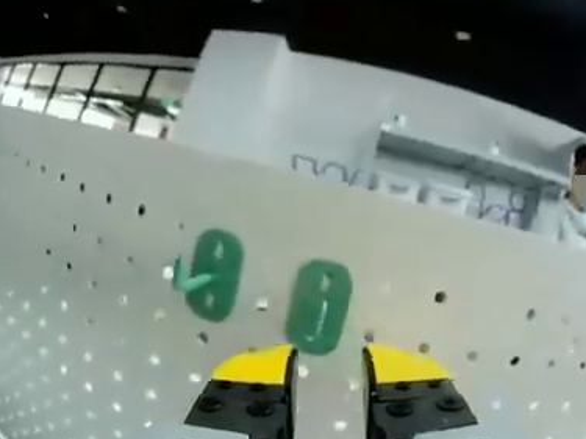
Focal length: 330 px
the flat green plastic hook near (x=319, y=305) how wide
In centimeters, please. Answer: Something like 2.6 cm.
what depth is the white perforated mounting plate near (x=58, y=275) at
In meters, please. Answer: Looks like 0.157 m.
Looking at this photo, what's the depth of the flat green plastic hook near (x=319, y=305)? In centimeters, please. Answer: Maybe 14.4 cm.
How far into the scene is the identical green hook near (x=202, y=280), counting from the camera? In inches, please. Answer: Somewhere near 5.8 in.
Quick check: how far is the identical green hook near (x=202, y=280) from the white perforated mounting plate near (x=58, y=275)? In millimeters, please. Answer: Roughly 116 mm.
